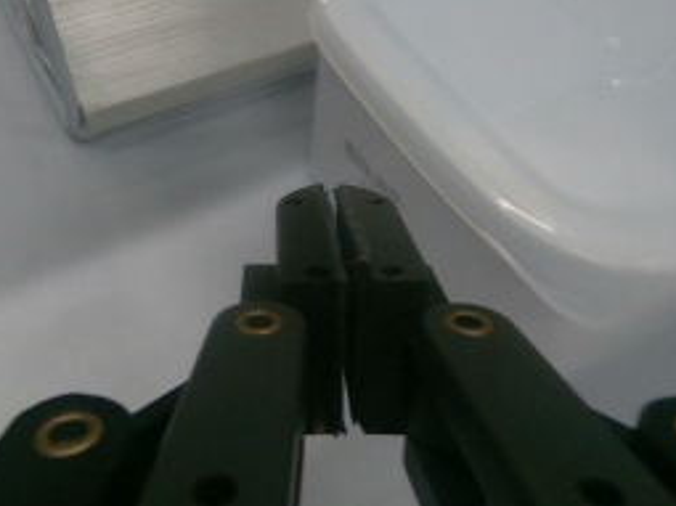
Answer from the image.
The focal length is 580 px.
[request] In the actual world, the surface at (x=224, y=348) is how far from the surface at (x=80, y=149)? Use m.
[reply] roughly 0.141 m
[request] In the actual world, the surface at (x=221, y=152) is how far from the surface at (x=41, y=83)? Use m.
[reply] roughly 0.073 m
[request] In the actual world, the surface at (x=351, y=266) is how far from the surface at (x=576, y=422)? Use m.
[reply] roughly 0.039 m
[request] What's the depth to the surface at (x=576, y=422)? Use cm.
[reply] Close to 6.1 cm.
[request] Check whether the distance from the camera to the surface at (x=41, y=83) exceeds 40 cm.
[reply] no
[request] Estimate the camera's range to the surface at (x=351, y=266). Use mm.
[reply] Around 89 mm.
